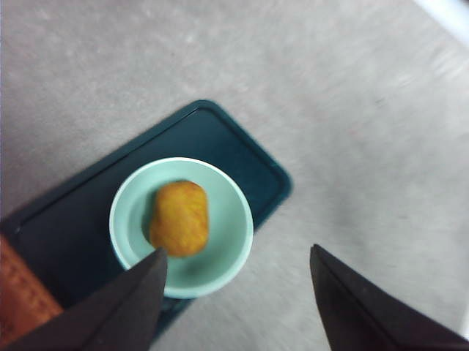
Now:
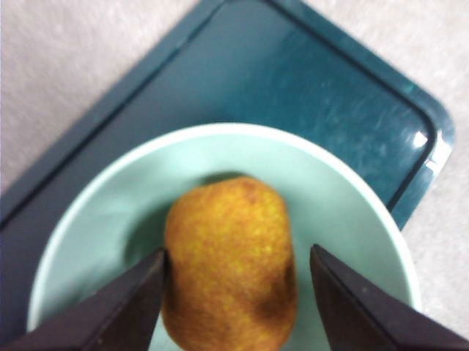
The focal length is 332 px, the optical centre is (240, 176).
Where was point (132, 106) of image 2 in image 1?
[143, 148]
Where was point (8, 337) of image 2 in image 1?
[63, 242]
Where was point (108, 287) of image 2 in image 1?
on the gripper
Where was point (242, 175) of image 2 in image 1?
[190, 181]
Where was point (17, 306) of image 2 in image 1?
[71, 228]
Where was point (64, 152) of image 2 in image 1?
[107, 162]
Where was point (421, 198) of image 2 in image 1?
[272, 214]
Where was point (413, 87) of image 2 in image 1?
[276, 164]
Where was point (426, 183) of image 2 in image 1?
[275, 208]
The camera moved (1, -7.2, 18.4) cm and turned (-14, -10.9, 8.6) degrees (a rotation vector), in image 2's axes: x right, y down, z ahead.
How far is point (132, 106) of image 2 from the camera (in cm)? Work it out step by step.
Match in image 1: (143, 148)
Lens distortion: small
With the camera's turn undone = (143, 148) rotated by (14, 10.9, -8.6) degrees = (197, 76)
Disparity in x = 197 - 132 = 65 px
Pixels from centre = 197 - 240 = -43 px
Depth = (focal length * move right - pixels from centre * move ahead) / disparity = (332 * 1 - (-43) * 18.4) / 65 = (332 - (-791.2)) / 65 = 1123.2 / 65 = 17.3 cm
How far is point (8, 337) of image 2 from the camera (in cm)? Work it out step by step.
Match in image 1: (63, 242)
Lens distortion: small
With the camera's turn undone = (63, 242) rotated by (14, 10.9, -8.6) degrees = (145, 177)
Disparity in y = 177 - 337 = -160 px
Pixels from centre = 177 - 176 = 1 px
Depth = (focal length * move down - pixels from centre * move ahead) / disparity = (332 * (-7.2) - 1 * 18.4) / (-160) = (-2390.4 - 18.4) / (-160) = -2408.8 / (-160) = 15.1 cm
